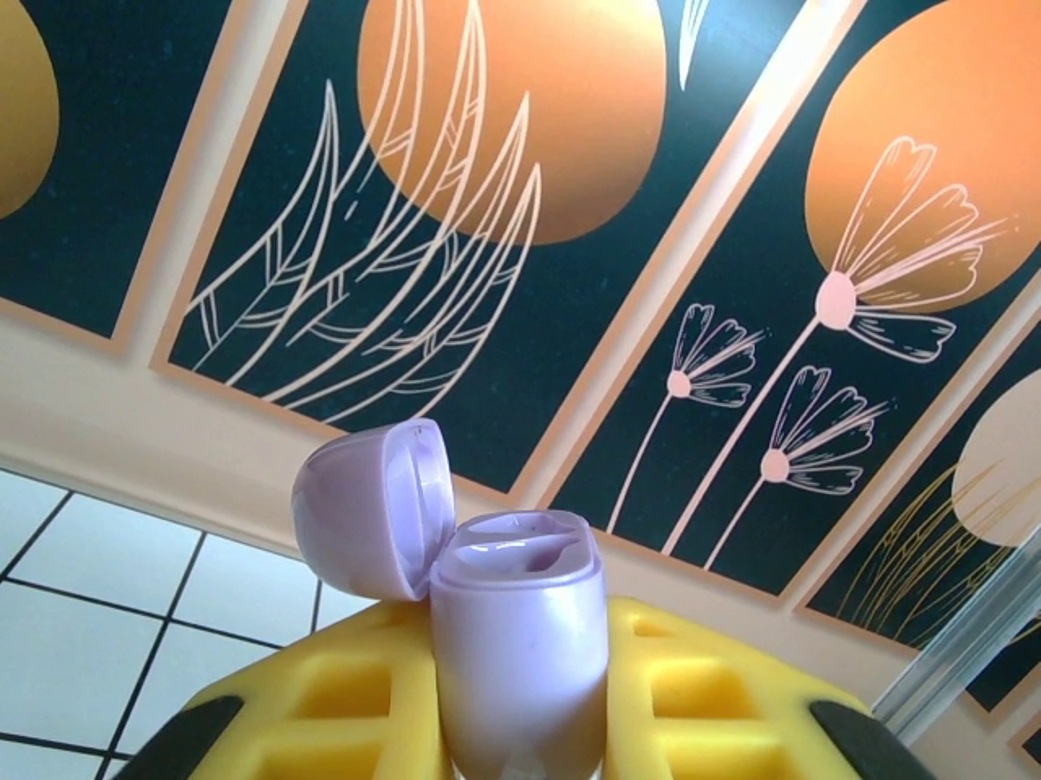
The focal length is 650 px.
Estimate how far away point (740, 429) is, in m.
0.618
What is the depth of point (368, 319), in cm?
51.4
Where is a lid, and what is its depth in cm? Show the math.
Position in the image: (374, 502)
Endpoints: (364, 433), (384, 599)
Apparent size = √((384 − 364)² + (599 − 433)²) = 167 px
Actual size ≈ 1.9 cm
Depth = focal length × actual size / apparent size = 650 × 1.9 / 167 = 7.4 cm
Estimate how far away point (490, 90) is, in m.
0.462
